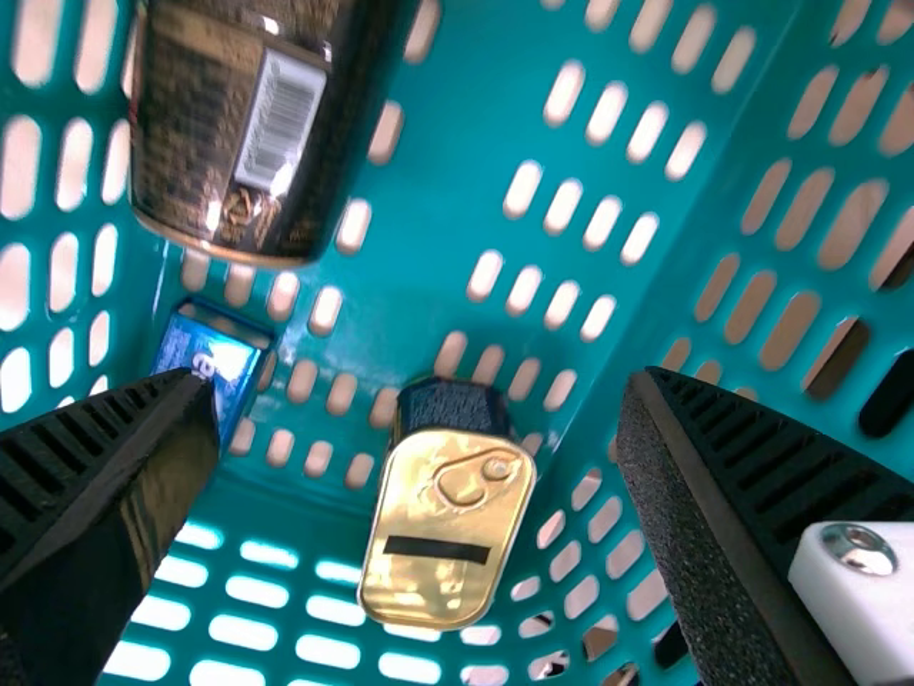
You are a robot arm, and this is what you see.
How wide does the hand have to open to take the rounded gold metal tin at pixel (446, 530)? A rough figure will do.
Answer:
6cm.
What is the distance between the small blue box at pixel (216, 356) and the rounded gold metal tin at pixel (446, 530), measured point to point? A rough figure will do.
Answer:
11cm.
